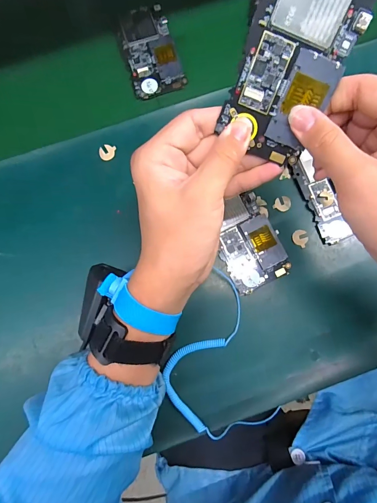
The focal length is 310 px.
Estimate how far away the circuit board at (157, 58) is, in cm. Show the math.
Opposite edges: (136, 9), (163, 94)
Actual size ≈ 11.3 cm
Size in pixels = √((163 − 136)² + (94 − 9)²) = 89 px
Distance from the camera = focal length × actual size ÷ size in pixels = 310 × 11.3 ÷ 89 = 39.4 cm
